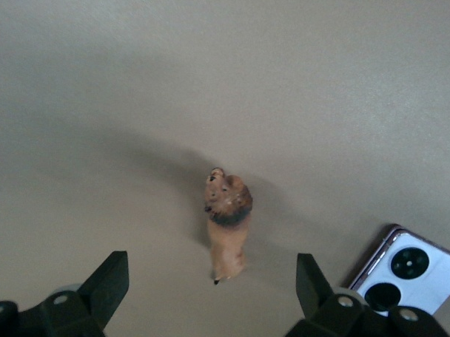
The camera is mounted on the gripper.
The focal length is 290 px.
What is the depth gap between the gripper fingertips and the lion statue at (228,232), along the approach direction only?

around 1.3 in

